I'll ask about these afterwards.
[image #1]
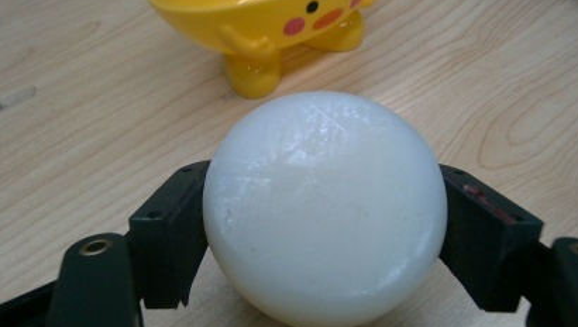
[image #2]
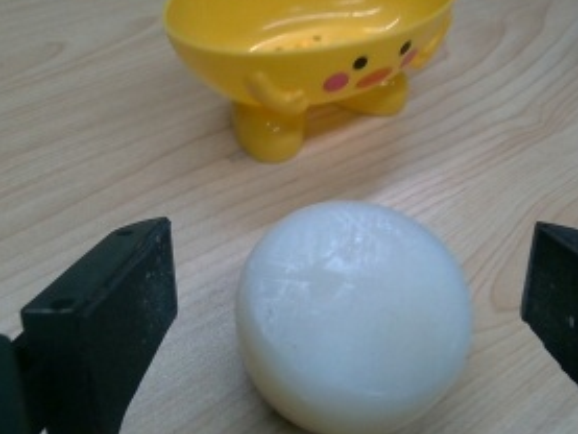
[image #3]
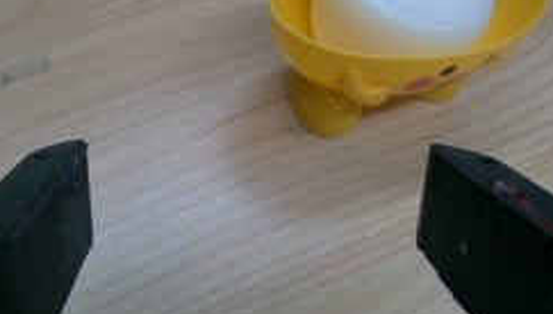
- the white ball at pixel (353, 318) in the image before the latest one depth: 11.3 centimetres
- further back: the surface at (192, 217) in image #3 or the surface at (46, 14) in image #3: the surface at (46, 14) in image #3
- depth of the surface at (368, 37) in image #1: 18.7 centimetres
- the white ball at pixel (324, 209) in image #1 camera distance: 7.3 centimetres
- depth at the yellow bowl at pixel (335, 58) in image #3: 17.2 centimetres
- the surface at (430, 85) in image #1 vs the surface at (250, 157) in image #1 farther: the surface at (430, 85) in image #1
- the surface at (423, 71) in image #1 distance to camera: 17.1 centimetres
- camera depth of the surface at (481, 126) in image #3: 24.6 centimetres
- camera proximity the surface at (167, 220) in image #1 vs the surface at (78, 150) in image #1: the surface at (167, 220) in image #1
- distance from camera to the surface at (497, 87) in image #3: 26.3 centimetres
